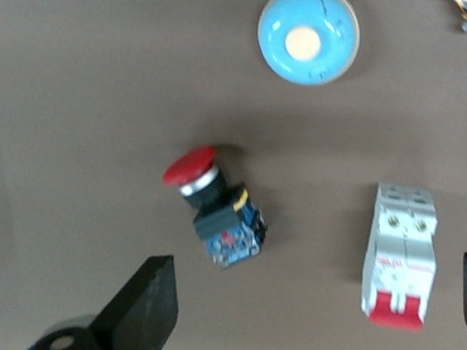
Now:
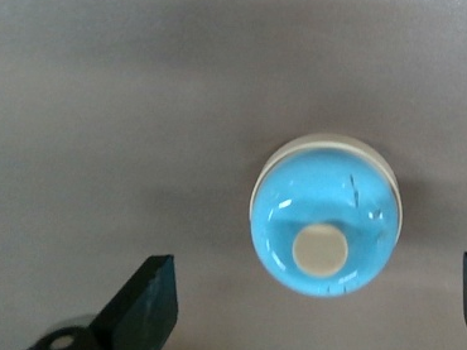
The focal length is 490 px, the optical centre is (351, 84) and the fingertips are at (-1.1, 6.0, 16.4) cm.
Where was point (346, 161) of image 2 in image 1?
out of view
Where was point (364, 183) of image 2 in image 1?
[331, 5]
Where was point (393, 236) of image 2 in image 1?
[352, 43]
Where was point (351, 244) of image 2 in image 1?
[323, 39]
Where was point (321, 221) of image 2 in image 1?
[303, 26]
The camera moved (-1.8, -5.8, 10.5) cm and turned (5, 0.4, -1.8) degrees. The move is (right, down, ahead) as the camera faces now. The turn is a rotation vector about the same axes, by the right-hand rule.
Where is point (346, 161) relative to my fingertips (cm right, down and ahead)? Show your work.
Match in image 1: out of view, so can't triangulate
Estimated depth ~ 18.8 cm
Right of the camera = (x - centre x) * depth / focal length = (346 - 351) * 18.8 / 490 = -0.2 cm
Down from the camera = (y - centre y) * depth / focal length = (161 - 84) * 18.8 / 490 = 3.0 cm
Offset = (right, down, depth) - fingertips = (-0.2, 3.0, 18.8) - (-1.1, 6.0, 16.4) = (0.9, -3.0, 2.4) cm
Between the fingers? no
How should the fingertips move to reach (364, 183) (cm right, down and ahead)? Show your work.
Match in image 1: (331, 5)
Lens distortion: small
Corrected for the turn = (331, 5) rotated by (-5, -0.4, 1.8) degrees = (330, 48)
Shift in y = 48 - 183 = -135 px
Pixels from centre = 48 - 84 = -36 px
Depth = (focal length * move down - pixels from centre * move ahead) / shift = (490 * (-5.8) - (-36) * 10.5) / (-135) = (-2842 - (-378)) / (-135) = -2464 / (-135) = 18.3 cm
Right of the camera = (x - centre x) * depth / focal length = (364 - 351) * 18.3 / 490 = 0.5 cm
Down from the camera = (y - centre y) * depth / focal length = (183 - 84) * 18.3 / 490 = 3.7 cm
Offset = (right, down, depth) - fingertips = (0.5, 3.7, 18.3) - (-1.1, 6.0, 16.4) = (1.6, -2.3, 1.9) cm
Between the fingers? no
